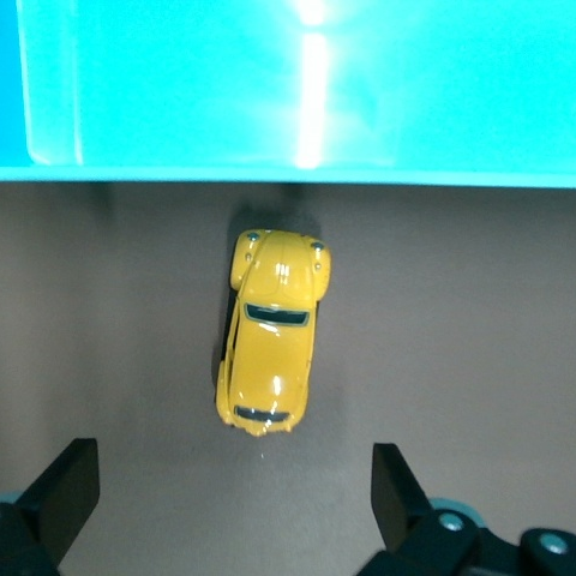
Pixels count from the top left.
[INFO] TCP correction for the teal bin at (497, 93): Right: 13 cm; up: 16 cm
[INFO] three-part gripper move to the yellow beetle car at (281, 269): Right: 2 cm; up: 7 cm; forward: 6 cm
